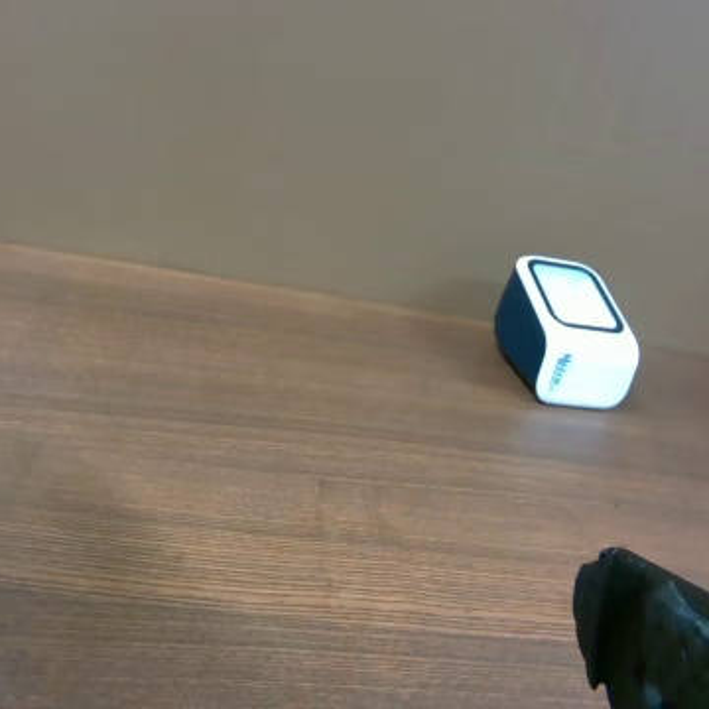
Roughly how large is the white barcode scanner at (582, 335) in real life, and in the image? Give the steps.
True size ≈ 11.8 cm
Edges: (494, 321), (636, 345)
Size in pixels = √((636 − 494)² + (345 − 321)²) = 144 px
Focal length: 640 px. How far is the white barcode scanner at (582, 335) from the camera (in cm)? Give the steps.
Distance from the camera = focal length × true size ÷ size in pixels = 640 × 11.8 ÷ 144 = 52.4 cm
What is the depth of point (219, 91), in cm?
54.4
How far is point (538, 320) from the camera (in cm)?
52.6
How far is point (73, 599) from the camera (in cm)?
28.8
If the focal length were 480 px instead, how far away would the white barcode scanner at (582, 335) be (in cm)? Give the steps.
Distance from the camera = focal length × true size ÷ size in pixels = 480 × 11.8 ÷ 144 = 39.3 cm
